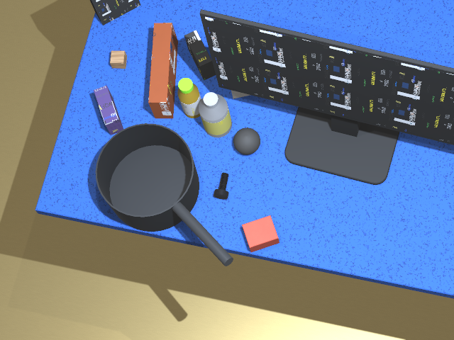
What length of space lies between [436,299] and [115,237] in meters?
0.95

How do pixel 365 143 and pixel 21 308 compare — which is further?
pixel 21 308

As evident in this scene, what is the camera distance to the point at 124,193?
224.1 cm

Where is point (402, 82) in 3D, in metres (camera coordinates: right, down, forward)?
(0.311, -0.155, 1.881)

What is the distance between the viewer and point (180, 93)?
2191mm

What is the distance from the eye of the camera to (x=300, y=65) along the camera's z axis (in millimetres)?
1946

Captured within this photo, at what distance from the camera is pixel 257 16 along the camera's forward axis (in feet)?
7.72

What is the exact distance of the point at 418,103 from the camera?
1942mm

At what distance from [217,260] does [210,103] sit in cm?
104.3

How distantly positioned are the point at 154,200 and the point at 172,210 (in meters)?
0.12

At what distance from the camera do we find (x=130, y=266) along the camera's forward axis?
10.257 feet

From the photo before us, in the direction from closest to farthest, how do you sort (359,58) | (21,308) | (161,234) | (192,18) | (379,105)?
1. (359,58)
2. (379,105)
3. (161,234)
4. (192,18)
5. (21,308)

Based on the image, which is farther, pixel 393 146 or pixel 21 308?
pixel 21 308

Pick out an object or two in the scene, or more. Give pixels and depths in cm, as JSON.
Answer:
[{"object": "bottle", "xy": [189, 98], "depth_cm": 219.3}, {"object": "monitor", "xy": [335, 92], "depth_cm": 201.3}]

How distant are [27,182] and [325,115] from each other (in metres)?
1.30

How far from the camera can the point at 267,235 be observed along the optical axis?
7.028 ft

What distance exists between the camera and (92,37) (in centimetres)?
237.7

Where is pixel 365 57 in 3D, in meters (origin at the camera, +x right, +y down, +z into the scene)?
(0.239, -0.194, 1.832)
